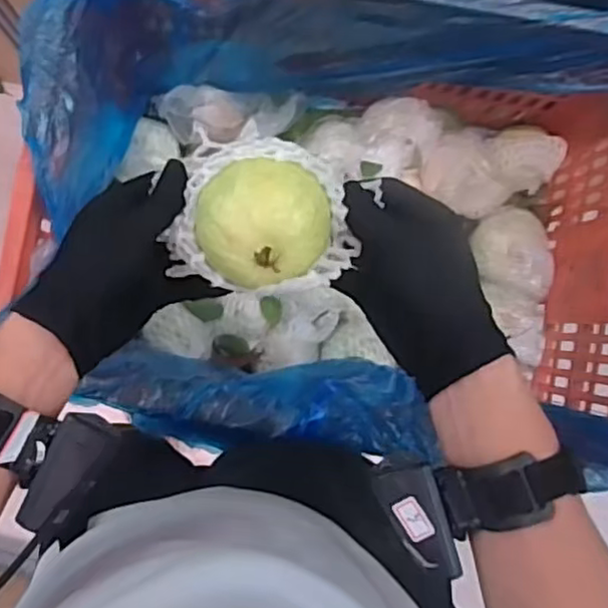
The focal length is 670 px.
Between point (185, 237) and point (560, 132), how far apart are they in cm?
61.9

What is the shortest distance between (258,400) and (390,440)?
121mm

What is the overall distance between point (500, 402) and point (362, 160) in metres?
0.501

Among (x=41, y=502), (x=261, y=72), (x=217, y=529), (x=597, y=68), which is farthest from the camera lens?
(x=261, y=72)

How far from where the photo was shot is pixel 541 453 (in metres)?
0.384

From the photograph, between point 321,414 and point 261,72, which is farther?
point 261,72

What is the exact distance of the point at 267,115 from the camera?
2.602 ft

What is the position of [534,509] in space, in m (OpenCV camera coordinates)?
(0.119, 0.108, 0.374)

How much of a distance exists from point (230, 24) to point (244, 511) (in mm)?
482

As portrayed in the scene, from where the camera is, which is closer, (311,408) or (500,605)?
(500,605)

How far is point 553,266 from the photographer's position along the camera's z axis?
2.749 feet

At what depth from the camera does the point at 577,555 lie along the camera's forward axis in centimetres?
37.9

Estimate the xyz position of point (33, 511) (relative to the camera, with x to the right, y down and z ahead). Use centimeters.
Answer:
(-15.3, 11.7, 36.4)

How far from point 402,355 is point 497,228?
47.9 cm

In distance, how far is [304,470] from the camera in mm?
604

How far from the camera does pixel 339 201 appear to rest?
0.411 m

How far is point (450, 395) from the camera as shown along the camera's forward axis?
39.8cm

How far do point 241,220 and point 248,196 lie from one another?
0.014 metres

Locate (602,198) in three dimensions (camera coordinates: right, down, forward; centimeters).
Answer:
(31.4, -11.3, 76.9)

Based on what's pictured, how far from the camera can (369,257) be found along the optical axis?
43.4 cm

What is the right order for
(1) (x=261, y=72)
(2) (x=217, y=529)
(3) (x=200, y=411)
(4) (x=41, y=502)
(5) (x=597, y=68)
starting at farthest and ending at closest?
(1) (x=261, y=72) → (5) (x=597, y=68) → (3) (x=200, y=411) → (2) (x=217, y=529) → (4) (x=41, y=502)

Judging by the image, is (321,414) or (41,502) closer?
(41,502)

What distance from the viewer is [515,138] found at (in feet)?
2.839
